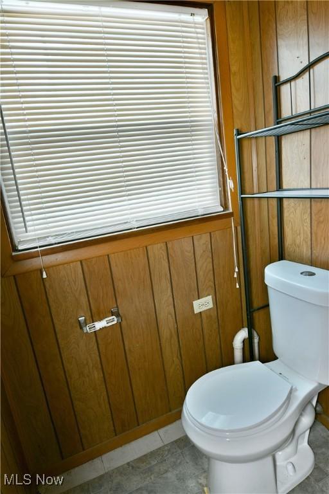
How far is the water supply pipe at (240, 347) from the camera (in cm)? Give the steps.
Edge pixels: (242, 328), (242, 363)
True span ≈ 18.8 cm
Apparent span = 363 − 328 = 35 px
Focal length ≈ 290 px
Depth = focal length × true span ÷ apparent span = 290 × 18.8 ÷ 35 = 155.8 cm
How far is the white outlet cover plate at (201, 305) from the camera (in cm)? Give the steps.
Edge pixels: (193, 308), (213, 301)
True span ≈ 11.0 cm
Apparent span = √((213 − 193)² + (308 − 301)²) = 21 px
Depth = focal length × true span ÷ apparent span = 290 × 11.0 ÷ 21 = 151.9 cm
